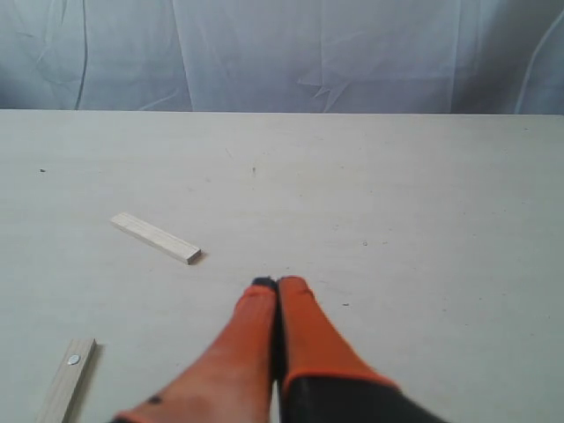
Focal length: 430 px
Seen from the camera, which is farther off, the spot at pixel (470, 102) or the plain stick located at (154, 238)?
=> My answer is the spot at pixel (470, 102).
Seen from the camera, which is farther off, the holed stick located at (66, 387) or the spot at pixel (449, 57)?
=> My answer is the spot at pixel (449, 57).
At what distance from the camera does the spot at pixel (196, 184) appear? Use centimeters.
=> 51.1cm or so.
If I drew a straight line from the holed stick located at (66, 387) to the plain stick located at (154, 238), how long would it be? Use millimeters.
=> 148mm
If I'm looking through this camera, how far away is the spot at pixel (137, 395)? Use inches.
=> It's roughly 11.5in from the lens.
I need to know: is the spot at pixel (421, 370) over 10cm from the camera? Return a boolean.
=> True
